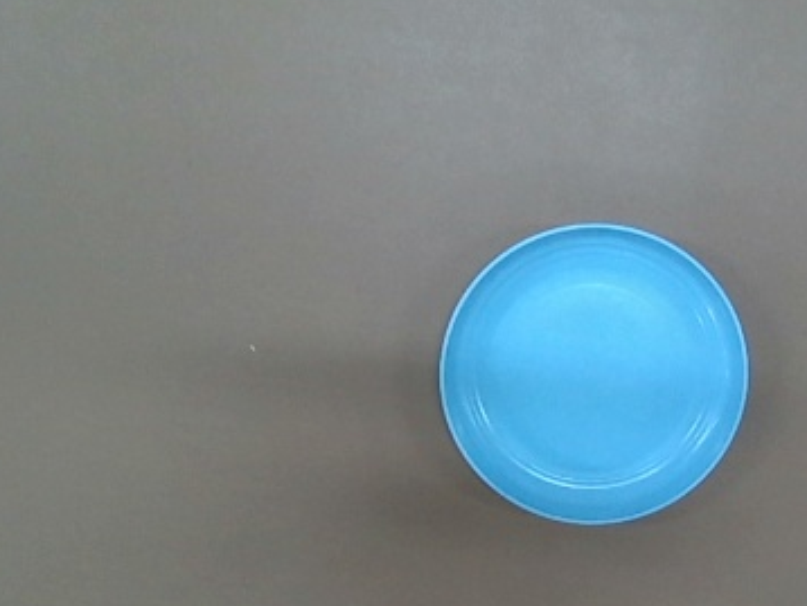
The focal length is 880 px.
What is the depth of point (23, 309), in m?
0.573
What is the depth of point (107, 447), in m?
0.591
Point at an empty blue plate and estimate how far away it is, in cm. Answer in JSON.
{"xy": [591, 372], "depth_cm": 57.5}
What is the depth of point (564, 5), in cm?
53.8
